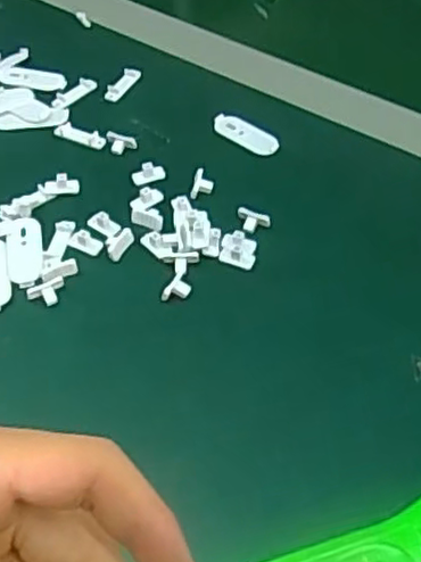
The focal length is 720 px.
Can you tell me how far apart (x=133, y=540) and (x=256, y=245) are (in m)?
0.24

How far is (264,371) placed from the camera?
39.6cm

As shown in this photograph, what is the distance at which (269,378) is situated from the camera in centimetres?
39.5

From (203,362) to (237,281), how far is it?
50 millimetres

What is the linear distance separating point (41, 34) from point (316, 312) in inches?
13.22

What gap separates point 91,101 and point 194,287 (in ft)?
0.62

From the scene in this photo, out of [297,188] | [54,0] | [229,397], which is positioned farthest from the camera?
[54,0]

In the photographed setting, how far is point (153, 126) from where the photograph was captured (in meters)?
0.50

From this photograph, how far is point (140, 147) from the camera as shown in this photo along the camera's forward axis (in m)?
0.49

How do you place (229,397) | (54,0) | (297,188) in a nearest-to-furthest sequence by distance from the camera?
(229,397)
(297,188)
(54,0)

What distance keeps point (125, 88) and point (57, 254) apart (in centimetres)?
17.1

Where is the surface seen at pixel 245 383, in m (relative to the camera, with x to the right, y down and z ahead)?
(0.019, 0.055, 0.395)

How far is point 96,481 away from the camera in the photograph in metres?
0.20

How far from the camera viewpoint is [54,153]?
48.5 cm

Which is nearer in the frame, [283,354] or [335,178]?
[283,354]

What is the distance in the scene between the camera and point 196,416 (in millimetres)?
391

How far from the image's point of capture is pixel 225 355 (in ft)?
1.32

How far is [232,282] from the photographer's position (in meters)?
0.42

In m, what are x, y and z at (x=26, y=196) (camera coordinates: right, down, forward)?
(-0.112, -0.052, 0.448)

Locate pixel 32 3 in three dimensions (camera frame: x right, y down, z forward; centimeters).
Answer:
(-15.2, -23.6, 60.8)

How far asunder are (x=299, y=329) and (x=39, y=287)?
145 mm

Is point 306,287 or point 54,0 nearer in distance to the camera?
point 306,287

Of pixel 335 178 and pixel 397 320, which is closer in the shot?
pixel 397 320
